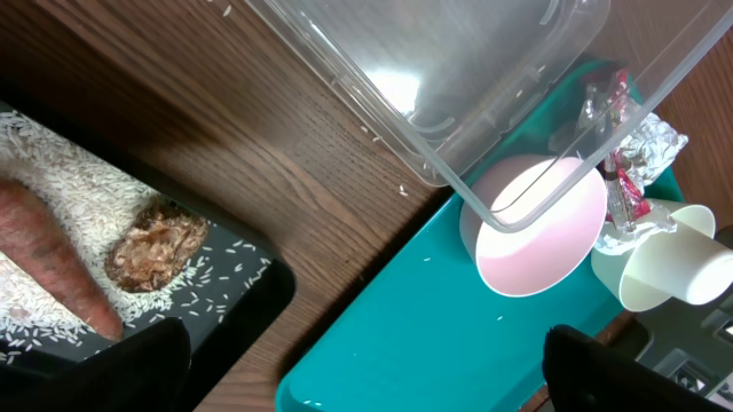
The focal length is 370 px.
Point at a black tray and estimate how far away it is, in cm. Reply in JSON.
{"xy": [222, 341], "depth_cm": 27.4}
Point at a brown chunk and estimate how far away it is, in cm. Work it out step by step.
Position in the image: (164, 238)
Edges: (126, 290), (184, 210)
Span in the image = sqrt((184 - 126)^2 + (290 - 210)^2) = 99 px
Physical span: about 6.3 cm
Depth = focal length * physical span / span in the image = 370 * 6.3 / 99 = 23.5 cm
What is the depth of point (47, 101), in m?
0.194
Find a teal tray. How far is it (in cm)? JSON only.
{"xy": [428, 348], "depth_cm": 37.1}
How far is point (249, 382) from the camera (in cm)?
31.7
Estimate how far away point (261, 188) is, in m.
0.251
